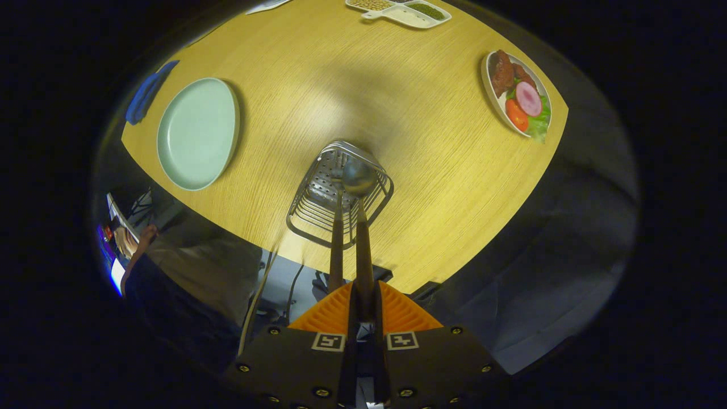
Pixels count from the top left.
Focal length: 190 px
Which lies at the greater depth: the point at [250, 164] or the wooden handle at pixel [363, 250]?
point at [250, 164]
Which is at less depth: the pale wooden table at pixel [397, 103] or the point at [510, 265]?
pale wooden table at pixel [397, 103]
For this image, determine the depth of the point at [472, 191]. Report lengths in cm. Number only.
27.6
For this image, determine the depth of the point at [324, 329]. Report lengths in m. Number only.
0.078
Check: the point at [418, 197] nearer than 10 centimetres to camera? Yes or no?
No.
